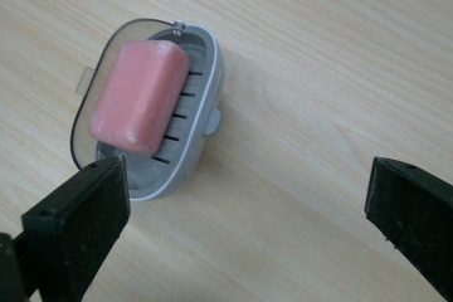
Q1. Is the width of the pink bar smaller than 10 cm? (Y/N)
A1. Y.

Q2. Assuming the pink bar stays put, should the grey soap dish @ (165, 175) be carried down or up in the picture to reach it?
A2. Up.

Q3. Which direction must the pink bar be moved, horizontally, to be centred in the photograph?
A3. Right.

